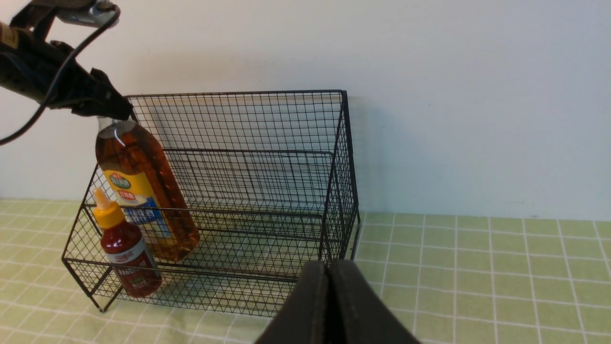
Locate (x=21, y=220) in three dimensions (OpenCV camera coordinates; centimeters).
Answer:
(-62.5, 8.6, 92.7)

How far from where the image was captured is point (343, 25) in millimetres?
557

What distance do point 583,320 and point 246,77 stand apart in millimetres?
540

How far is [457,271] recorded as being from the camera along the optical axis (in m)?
0.60

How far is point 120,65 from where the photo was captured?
0.68 m

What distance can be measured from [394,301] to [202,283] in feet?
0.97

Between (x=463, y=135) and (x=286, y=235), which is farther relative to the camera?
(x=286, y=235)

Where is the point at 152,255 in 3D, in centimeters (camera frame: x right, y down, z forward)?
(-23.6, 11.1, 63.5)

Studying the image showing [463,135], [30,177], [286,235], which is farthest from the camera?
[30,177]

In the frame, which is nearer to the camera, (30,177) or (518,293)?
(518,293)

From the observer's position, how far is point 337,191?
1.966 feet

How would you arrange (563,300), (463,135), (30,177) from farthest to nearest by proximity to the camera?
(30,177) → (463,135) → (563,300)

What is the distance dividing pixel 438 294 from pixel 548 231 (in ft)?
0.66

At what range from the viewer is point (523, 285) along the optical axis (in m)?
0.57

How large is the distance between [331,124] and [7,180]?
767 millimetres

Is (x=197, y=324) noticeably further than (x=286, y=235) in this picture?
No

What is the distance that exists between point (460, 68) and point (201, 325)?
19.34 inches

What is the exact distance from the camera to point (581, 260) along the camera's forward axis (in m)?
0.58

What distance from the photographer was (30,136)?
2.757 ft

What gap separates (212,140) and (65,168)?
1.203 ft

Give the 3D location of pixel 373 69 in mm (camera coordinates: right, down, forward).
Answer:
(78, -149, 583)

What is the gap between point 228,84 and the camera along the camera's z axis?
656 millimetres

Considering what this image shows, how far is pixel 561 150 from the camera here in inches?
23.13
